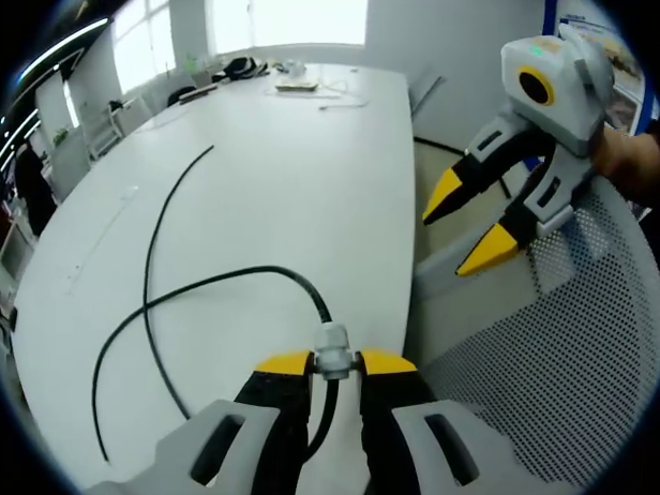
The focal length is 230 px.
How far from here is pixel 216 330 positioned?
214 millimetres

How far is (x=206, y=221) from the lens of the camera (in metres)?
0.307

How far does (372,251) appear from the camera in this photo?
0.928 ft

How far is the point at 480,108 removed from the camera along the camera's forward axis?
1.458 metres

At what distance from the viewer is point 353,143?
45.1 centimetres

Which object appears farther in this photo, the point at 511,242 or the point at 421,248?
the point at 421,248

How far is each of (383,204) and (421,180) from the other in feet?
4.992

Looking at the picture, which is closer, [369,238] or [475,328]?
[475,328]

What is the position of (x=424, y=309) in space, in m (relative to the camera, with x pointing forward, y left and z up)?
(0.235, -0.108, -0.070)

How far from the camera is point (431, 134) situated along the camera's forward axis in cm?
188.2

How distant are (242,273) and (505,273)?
0.271 meters

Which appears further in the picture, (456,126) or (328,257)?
(456,126)

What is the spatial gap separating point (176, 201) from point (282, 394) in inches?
15.64

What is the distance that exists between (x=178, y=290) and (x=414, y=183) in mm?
402

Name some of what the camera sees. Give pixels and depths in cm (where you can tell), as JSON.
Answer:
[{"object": "black cable", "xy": [149, 260]}, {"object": "mesh chair seat", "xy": [587, 345]}, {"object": "white cable gland", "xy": [332, 356]}, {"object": "white table", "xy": [310, 151], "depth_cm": 42.4}]

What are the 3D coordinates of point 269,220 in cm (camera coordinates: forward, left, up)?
(30.9, 8.5, 3.8)

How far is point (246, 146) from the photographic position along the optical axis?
441mm

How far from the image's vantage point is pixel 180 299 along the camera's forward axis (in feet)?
0.756
